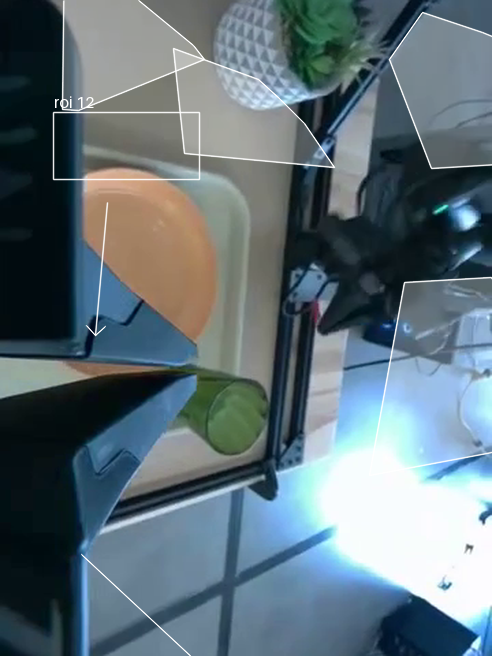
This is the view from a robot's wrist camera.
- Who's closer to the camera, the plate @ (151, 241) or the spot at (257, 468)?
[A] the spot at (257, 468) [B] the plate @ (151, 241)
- B
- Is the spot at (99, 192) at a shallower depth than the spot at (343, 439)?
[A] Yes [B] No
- A
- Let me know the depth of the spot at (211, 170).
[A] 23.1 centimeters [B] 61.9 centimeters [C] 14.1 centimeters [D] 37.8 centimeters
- B
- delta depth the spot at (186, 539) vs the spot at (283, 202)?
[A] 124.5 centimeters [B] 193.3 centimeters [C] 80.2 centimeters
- A
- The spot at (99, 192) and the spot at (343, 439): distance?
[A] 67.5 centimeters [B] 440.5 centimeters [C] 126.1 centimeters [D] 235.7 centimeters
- D
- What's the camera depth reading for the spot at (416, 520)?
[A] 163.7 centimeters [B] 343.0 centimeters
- B
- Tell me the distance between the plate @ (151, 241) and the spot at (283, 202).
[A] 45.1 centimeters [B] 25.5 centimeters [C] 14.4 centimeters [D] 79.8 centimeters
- B
